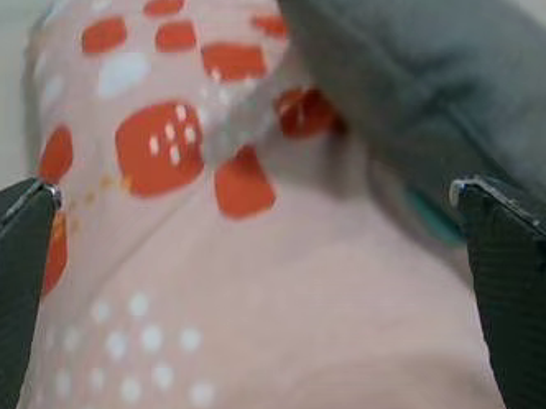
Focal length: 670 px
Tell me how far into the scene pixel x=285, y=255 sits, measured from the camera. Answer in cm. ~40.5 centimeters
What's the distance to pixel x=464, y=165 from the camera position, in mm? ~369 millimeters
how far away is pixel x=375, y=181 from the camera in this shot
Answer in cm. ~43.9 centimeters
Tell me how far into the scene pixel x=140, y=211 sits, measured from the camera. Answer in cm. ~42.7 centimeters
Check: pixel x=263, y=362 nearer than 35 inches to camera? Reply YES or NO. YES
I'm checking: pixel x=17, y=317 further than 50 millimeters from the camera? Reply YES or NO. YES
